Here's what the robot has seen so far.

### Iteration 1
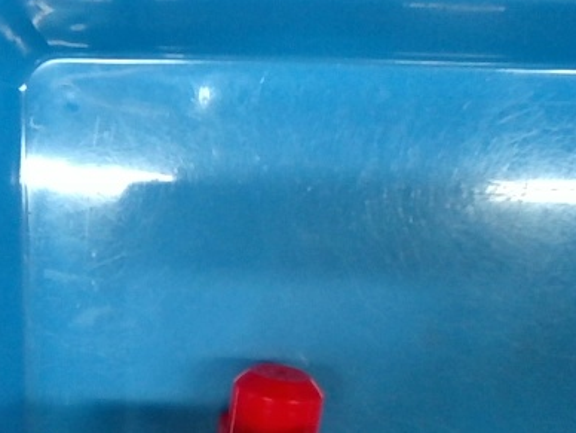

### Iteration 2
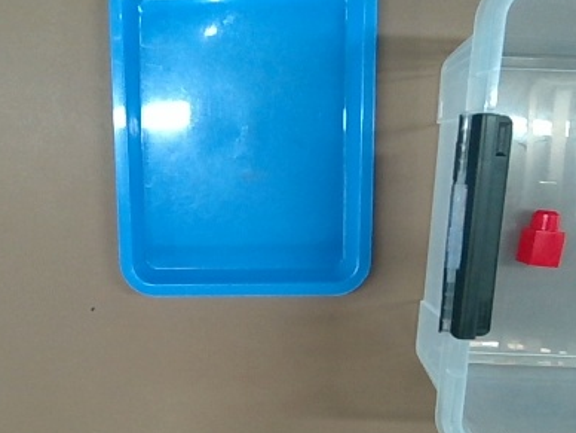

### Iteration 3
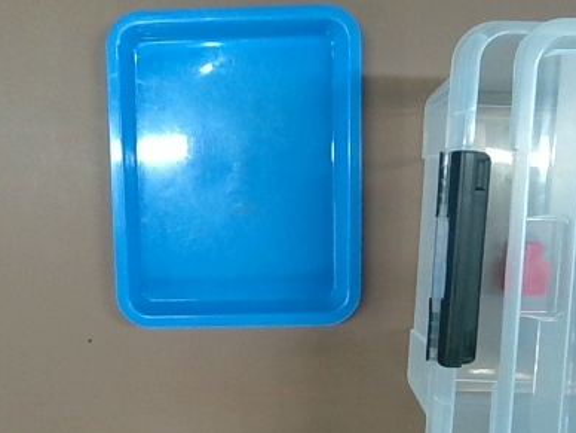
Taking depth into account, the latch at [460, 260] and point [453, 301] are 3.4 cm apart.
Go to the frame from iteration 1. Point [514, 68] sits 18.3 cm from the camera.
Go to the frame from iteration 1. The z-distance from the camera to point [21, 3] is 14.4 cm.
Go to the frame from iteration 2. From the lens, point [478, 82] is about 46.8 cm away.
